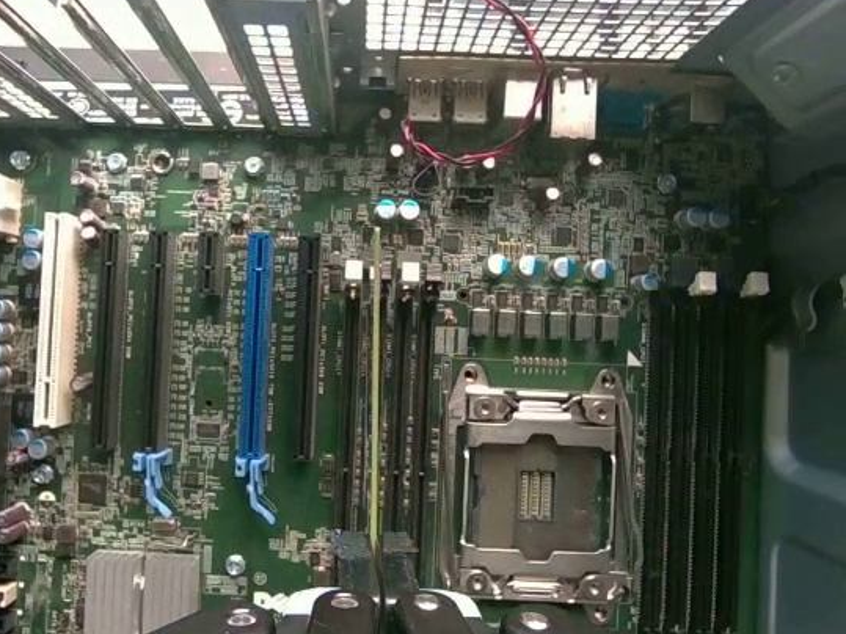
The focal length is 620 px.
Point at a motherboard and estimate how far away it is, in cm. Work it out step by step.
Pixel: (275, 347)
Opposite edges: (12, 411), (734, 386)
Size in pixels = √((734 − 12)² + (411 − 386)²) = 722 px
True size ≈ 29.6 cm
Distance from the camera = focal length × true size ÷ size in pixels = 620 × 29.6 ÷ 722 = 25.4 cm
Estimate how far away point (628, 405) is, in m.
0.251
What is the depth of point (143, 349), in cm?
25.7
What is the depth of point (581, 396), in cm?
24.9
